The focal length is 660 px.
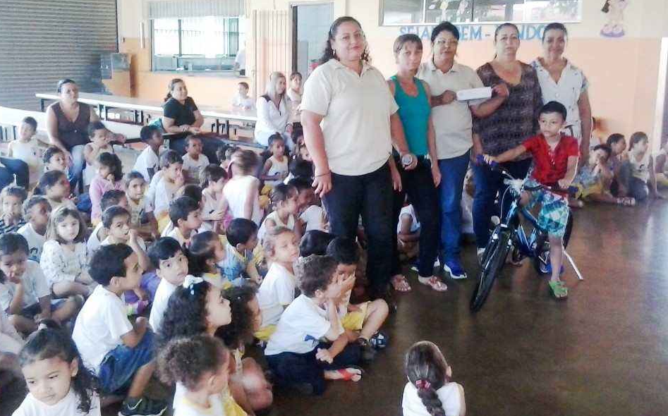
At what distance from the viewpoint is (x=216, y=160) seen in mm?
6721

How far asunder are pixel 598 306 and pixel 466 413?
157 centimetres

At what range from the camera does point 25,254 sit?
3093 mm

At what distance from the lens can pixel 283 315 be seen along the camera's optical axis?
2.80m

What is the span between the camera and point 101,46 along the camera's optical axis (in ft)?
43.6

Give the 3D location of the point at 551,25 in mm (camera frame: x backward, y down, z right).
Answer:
(-4004, -1095, 1309)

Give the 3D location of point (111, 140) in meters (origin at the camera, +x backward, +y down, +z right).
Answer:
(-6.09, -0.62, -2.04)

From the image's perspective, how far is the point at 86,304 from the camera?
257 centimetres

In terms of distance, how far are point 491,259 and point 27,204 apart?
2.60 m

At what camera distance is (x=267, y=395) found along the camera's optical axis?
8.47 feet

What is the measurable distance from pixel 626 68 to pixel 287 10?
5484 mm

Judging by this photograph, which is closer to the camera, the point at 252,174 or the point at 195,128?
the point at 252,174

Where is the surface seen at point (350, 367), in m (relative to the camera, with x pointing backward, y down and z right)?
(-2.93, 0.71, 0.07)

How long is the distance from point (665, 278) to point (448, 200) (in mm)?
1565

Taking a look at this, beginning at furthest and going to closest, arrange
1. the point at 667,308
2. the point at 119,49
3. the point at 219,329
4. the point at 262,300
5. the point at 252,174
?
the point at 119,49 → the point at 252,174 → the point at 667,308 → the point at 262,300 → the point at 219,329

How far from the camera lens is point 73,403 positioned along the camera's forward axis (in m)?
1.97

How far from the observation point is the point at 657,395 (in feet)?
9.15

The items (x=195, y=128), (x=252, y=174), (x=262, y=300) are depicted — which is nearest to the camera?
(x=262, y=300)

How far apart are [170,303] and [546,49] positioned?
290cm

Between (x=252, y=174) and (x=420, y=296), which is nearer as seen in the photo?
(x=420, y=296)

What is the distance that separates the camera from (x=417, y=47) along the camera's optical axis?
3.58 meters

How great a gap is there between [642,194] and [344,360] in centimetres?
479
